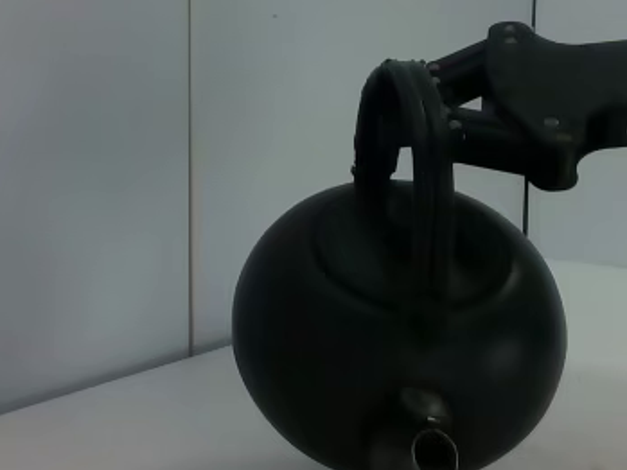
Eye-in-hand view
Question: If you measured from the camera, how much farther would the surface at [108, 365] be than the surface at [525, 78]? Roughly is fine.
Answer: 229 millimetres

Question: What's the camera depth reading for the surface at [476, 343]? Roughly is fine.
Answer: 372 millimetres

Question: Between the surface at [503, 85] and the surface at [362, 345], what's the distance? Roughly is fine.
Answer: 113 millimetres

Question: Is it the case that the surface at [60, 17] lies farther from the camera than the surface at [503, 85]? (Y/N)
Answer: Y

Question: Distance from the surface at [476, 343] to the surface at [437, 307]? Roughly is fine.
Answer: 18 millimetres

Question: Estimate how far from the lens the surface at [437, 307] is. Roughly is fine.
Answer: 373 millimetres

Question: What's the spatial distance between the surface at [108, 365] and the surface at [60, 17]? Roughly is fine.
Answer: 205 millimetres

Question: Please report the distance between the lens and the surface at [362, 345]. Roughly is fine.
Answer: 372 millimetres

